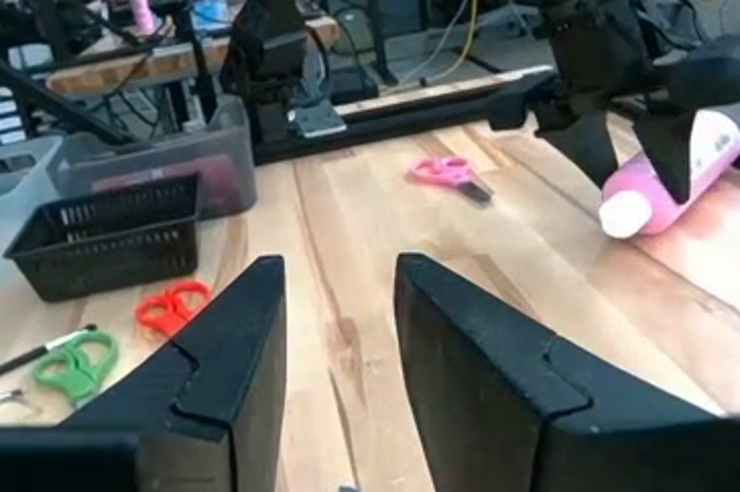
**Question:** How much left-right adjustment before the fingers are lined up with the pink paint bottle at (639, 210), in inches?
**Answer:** I'd say 9 in to the right.

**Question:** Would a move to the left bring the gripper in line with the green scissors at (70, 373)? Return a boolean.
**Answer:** True

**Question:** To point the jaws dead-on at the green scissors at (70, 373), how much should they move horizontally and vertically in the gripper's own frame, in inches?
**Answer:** Shift 6 in to the left and 8 in down.

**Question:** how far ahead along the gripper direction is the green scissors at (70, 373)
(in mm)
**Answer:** About 259 mm.

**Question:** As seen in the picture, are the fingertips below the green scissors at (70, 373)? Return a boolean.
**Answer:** False.

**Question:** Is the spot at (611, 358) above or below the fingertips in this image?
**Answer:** The spot at (611, 358) appears below the fingertips in the image.

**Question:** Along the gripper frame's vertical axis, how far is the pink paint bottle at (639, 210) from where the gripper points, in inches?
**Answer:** The gripper should go 5 in down.

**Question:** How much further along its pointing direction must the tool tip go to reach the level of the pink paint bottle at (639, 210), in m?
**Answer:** Looks like 0.31 m.

